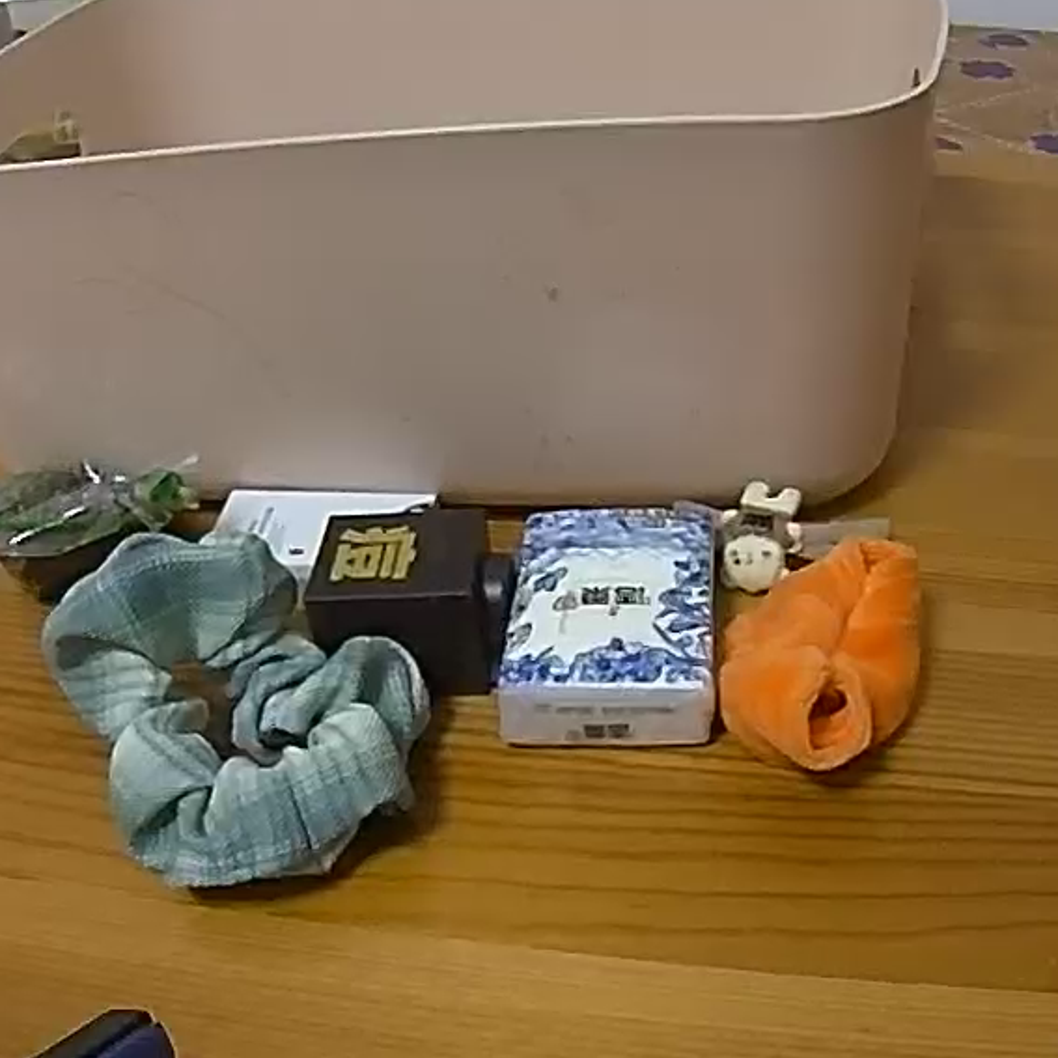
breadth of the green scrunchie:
7 cm.
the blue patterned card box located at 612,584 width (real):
5 cm.
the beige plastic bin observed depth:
31 cm.
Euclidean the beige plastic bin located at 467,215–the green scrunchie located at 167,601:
11 cm.
